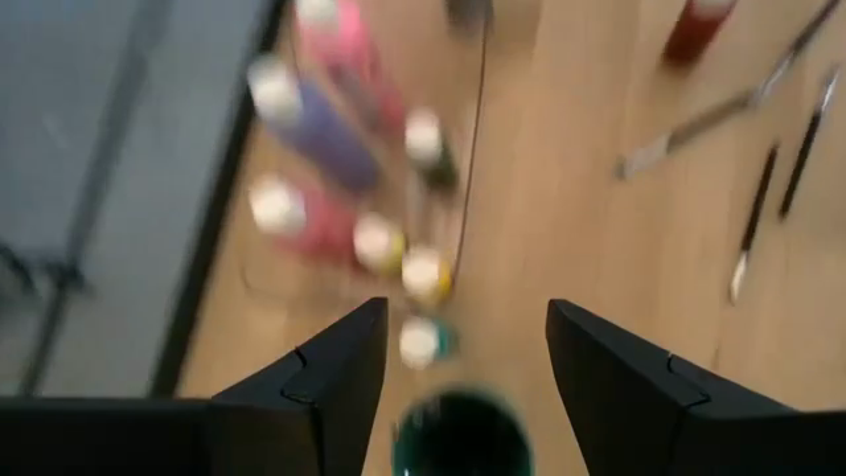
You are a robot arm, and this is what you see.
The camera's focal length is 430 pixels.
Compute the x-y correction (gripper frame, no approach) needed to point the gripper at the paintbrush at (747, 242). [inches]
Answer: Right: 10.0 in, then down: 2.6 in.
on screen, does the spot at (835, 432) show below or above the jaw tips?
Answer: Below.
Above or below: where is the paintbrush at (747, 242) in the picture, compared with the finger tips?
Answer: Above.
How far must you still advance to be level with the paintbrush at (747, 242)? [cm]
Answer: About 23.5 cm.
